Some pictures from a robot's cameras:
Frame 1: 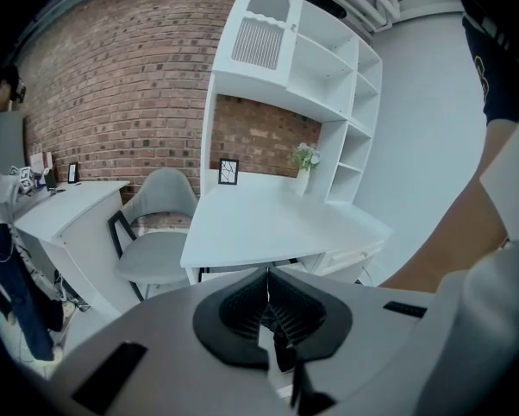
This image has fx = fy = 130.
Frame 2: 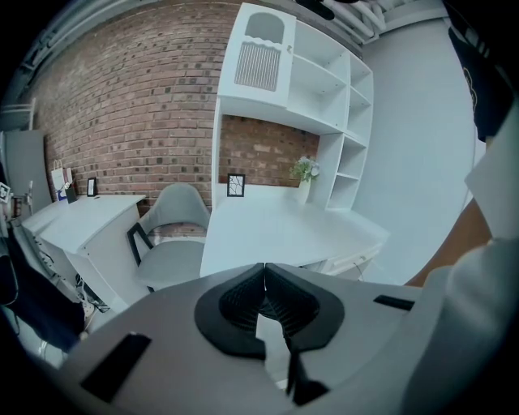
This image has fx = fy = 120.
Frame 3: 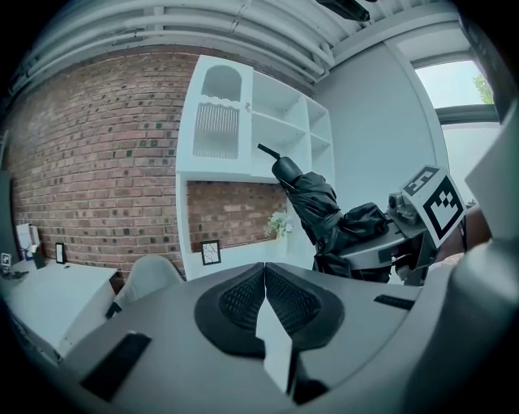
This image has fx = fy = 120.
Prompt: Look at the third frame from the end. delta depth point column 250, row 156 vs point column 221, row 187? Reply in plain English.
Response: 118 millimeters.

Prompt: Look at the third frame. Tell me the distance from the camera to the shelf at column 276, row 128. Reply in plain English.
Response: Somewhere near 659 millimeters.

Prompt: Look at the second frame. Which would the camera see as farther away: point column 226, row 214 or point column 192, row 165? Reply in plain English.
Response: That would be point column 192, row 165.

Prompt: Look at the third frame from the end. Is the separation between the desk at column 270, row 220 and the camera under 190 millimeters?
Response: No

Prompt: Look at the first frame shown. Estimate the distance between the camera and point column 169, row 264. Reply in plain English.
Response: Around 529 millimeters.

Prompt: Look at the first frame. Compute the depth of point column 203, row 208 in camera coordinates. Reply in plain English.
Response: It's 455 millimeters away.

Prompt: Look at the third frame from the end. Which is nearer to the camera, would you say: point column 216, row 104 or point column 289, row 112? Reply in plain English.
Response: Looks like point column 216, row 104.

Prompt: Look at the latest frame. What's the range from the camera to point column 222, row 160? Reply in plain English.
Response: 454 millimeters from the camera.

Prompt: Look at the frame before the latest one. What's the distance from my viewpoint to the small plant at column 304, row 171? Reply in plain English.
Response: Roughly 682 millimeters from the viewpoint.

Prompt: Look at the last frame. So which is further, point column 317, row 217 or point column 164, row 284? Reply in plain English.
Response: Point column 164, row 284, by depth.

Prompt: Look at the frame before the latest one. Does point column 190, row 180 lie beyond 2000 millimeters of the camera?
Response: No

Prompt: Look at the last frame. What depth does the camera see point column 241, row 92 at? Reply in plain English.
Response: Around 459 millimeters.

